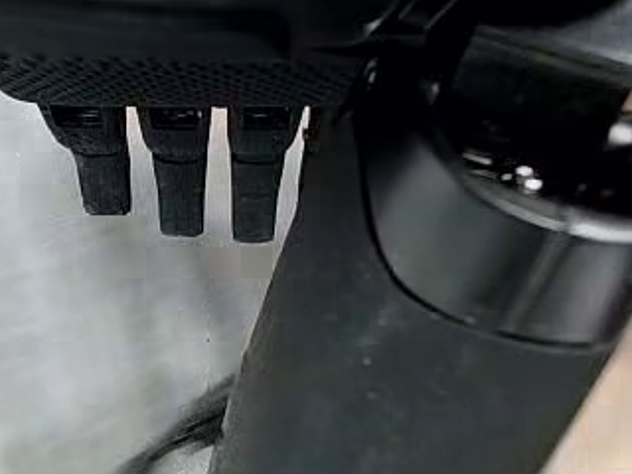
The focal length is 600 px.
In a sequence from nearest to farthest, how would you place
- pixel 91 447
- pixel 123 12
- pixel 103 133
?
1. pixel 123 12
2. pixel 103 133
3. pixel 91 447

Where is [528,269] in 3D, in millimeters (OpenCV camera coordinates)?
(19, 3, 57)

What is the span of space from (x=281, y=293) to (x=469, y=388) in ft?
0.079

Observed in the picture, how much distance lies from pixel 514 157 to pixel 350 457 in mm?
38

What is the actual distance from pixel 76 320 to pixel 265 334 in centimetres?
52.2

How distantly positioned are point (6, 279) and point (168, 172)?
0.466 metres

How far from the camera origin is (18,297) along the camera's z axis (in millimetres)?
534

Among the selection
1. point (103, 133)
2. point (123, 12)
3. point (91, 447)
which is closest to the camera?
point (123, 12)

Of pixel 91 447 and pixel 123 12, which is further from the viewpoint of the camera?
pixel 91 447

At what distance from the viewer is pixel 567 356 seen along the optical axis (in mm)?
62

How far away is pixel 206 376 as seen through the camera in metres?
0.578

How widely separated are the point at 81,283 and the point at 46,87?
513mm

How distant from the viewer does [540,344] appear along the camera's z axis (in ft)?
0.199

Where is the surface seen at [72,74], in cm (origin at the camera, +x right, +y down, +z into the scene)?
(-3.2, -2.1, 7.4)

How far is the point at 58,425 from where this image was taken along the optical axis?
0.526 metres

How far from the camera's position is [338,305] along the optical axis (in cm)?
6.6

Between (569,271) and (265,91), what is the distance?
0.139 ft

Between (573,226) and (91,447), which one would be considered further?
(91,447)

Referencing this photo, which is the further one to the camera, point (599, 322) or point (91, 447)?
point (91, 447)

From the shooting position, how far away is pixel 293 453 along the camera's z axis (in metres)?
0.076

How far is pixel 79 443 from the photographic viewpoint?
530 mm

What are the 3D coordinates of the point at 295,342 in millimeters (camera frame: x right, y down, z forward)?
(-3, 12, 72)

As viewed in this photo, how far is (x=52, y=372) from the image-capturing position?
53.2cm
